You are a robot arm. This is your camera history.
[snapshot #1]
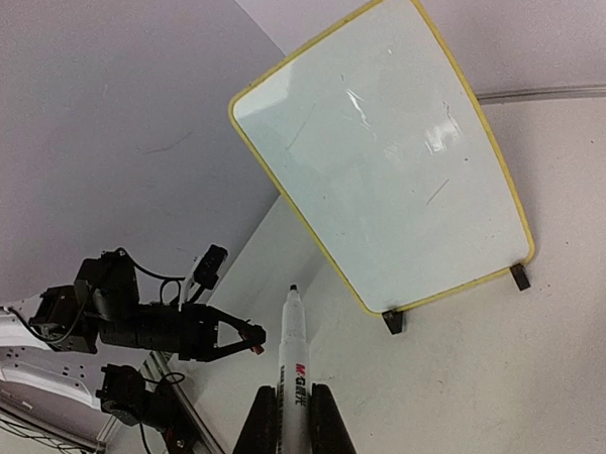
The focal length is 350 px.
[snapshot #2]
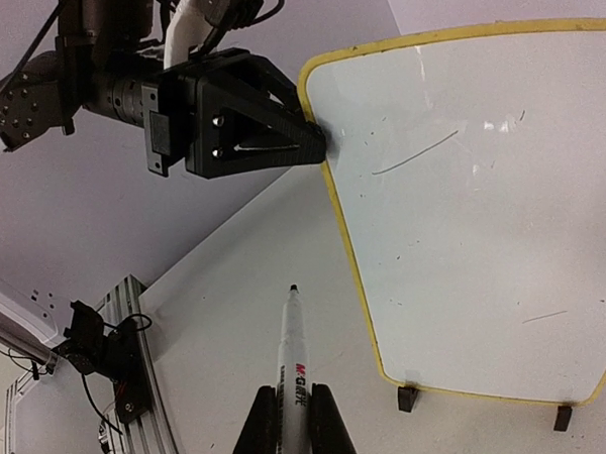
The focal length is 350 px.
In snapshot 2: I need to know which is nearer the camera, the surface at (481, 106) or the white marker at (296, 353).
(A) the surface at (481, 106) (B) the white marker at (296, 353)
(B) the white marker at (296, 353)
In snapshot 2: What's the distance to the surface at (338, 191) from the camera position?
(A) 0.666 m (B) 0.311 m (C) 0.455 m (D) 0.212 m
(D) 0.212 m
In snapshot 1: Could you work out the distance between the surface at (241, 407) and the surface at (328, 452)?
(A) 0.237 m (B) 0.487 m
(B) 0.487 m
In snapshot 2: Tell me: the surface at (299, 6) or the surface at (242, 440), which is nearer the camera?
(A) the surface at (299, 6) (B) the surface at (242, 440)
(B) the surface at (242, 440)
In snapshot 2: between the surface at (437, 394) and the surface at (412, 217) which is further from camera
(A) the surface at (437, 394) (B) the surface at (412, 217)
(A) the surface at (437, 394)
